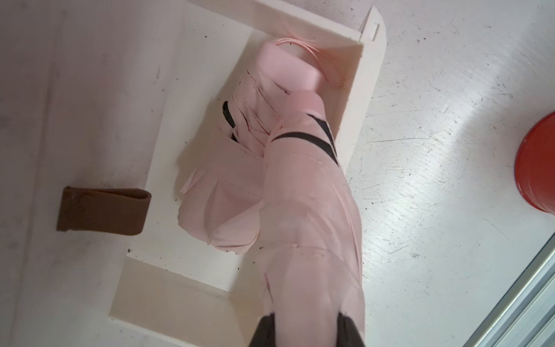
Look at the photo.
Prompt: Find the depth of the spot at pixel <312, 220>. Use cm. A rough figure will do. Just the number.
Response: 9

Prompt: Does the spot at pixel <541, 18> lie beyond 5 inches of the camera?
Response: yes

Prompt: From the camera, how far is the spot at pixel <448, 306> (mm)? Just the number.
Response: 256

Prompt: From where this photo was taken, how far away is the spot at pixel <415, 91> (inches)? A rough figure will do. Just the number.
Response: 9

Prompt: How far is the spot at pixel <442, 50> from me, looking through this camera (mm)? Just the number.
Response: 213

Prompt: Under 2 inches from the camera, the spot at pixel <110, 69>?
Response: no

